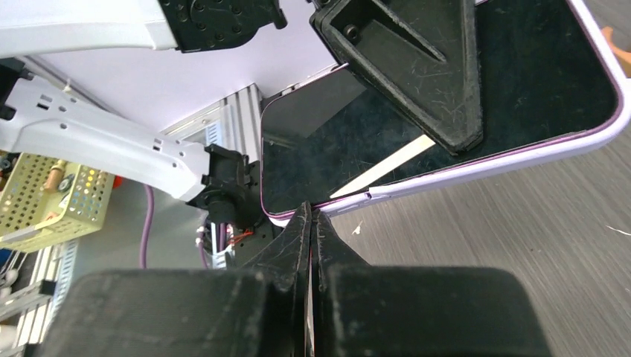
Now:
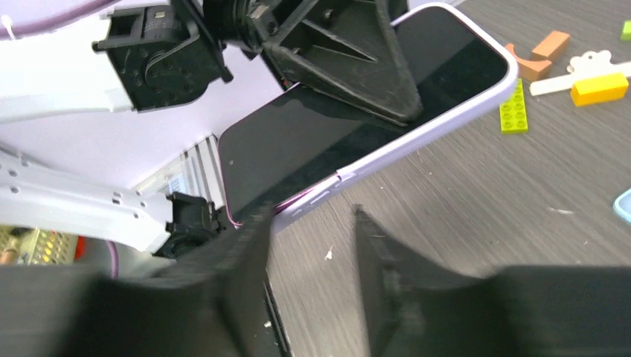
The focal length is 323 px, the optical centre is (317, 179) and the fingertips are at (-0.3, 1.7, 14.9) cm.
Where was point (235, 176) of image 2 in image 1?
[272, 161]
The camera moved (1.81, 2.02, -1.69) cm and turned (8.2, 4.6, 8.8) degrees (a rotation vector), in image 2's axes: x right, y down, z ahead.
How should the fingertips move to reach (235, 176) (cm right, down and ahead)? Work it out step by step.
Match in image 1: (272, 161)
Lens distortion: small
Without the rotation = (272, 161) rotated by (-8.2, -4.6, -8.8) degrees = (246, 217)
Disparity in y = 217 - 176 = 41 px
Pixels from centre = 217 - 179 = 38 px
Depth = (focal length · move down - pixels from centre · move ahead) / disparity = (323 · 2.02 - 38 · (-1.69)) / 41 = (652.46 - (-64.22)) / 41 = 716.68 / 41 = 17.5 cm
Right of the camera = (x - centre x) · depth / focal length = (235 - 317) · 17.5 / 323 = -4.4 cm
Down from the camera = (y - centre y) · depth / focal length = (176 - 179) · 17.5 / 323 = -0.2 cm
Offset = (right, down, depth) - fingertips = (-4.4, -0.2, 17.5) - (-0.3, 1.7, 14.9) = (-4.1, -1.9, 2.6) cm
Between the fingers? no
